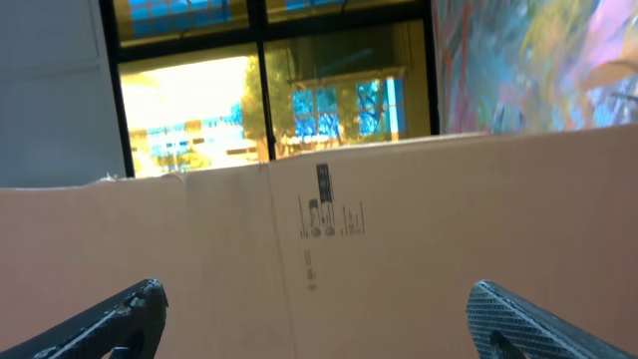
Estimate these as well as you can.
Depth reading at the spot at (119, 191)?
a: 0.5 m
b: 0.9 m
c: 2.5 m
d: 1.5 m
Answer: a
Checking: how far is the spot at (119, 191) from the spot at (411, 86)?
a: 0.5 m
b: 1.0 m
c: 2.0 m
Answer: c
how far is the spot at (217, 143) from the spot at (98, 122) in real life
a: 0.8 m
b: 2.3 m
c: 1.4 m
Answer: a
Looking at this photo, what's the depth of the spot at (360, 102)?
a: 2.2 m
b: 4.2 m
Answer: a
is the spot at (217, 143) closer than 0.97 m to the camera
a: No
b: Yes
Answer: a
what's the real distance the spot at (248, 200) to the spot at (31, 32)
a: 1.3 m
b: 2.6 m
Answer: b
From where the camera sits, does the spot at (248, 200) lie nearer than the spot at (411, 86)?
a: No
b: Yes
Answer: b
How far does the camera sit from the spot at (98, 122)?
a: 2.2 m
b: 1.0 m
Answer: a
